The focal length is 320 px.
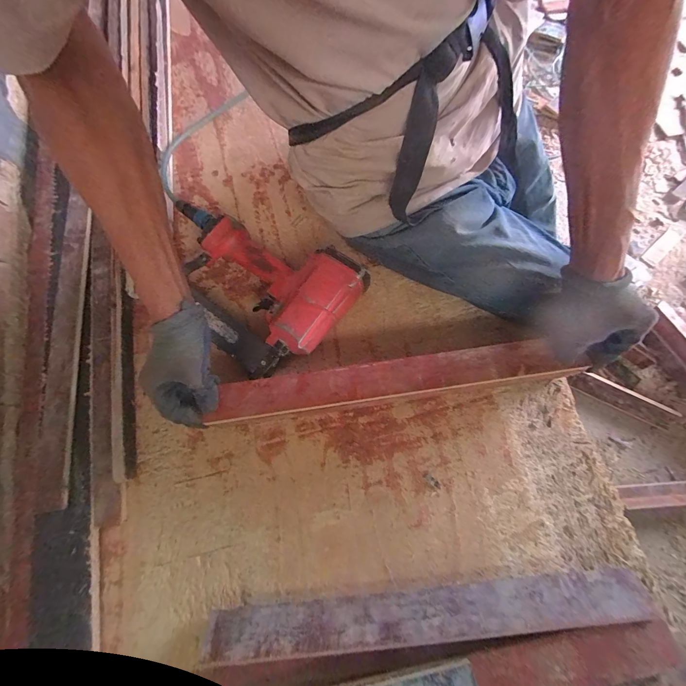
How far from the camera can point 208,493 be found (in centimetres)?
43.0

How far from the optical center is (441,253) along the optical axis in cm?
44.5

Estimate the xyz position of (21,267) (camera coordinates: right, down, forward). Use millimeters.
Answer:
(-585, -137, 575)

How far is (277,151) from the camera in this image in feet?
2.02

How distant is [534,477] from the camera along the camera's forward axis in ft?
1.45

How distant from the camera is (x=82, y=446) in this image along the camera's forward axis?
1.426 ft

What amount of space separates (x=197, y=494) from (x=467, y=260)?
49.3cm

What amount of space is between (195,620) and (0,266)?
64.5 centimetres

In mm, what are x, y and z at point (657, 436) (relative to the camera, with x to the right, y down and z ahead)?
(1136, 336, 1141)

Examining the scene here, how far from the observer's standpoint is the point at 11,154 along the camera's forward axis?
0.63 meters

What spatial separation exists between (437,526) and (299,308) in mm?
343

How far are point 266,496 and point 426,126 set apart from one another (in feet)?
1.61

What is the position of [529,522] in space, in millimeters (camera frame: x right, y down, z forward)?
(250, 241, 423)

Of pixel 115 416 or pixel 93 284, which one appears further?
pixel 93 284

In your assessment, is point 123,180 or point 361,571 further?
point 361,571

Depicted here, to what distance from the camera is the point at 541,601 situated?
14.57 inches

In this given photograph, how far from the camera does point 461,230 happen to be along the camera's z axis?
0.42m

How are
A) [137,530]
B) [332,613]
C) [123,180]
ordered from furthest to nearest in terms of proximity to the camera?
[137,530], [332,613], [123,180]

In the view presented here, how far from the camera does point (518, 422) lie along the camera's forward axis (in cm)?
46.3

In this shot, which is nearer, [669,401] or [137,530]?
[137,530]

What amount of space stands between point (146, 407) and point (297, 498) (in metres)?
0.26

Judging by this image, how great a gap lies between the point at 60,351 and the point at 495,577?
66.9cm

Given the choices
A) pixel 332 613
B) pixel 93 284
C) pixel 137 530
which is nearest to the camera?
pixel 332 613
